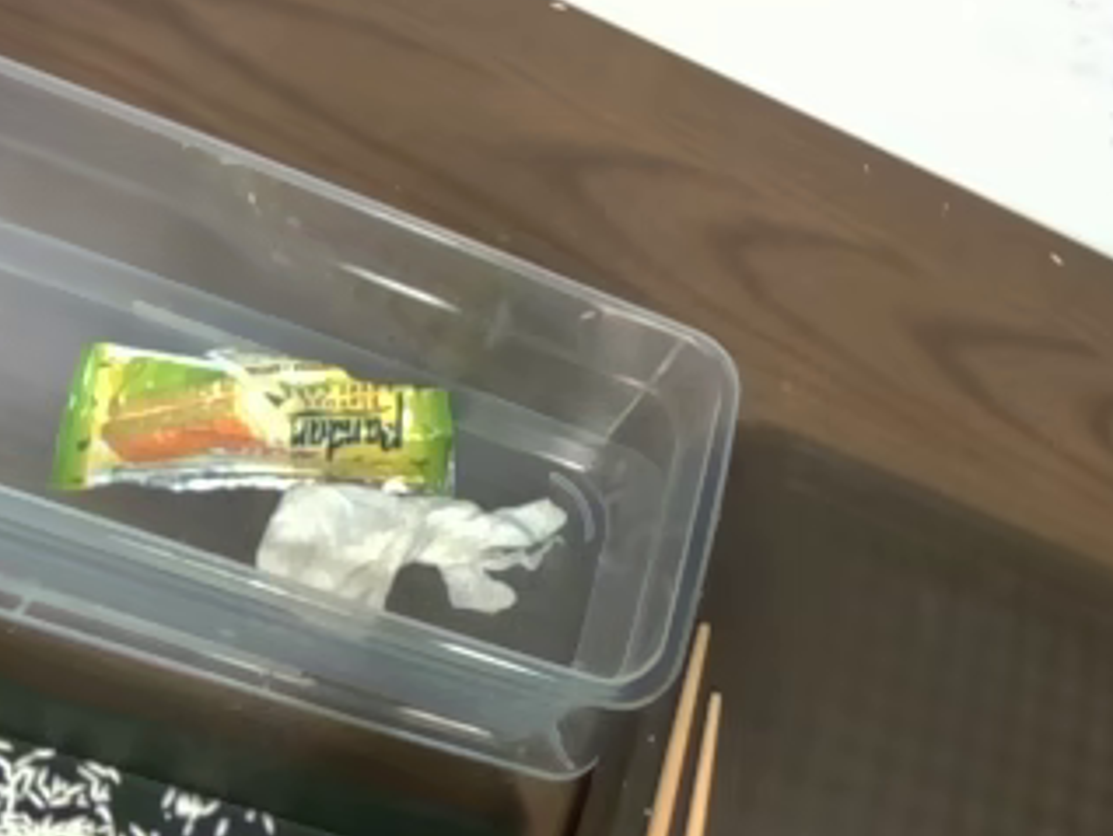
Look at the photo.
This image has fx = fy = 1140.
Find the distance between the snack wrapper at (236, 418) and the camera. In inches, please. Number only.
16.1
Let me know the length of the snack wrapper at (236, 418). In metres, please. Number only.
0.132
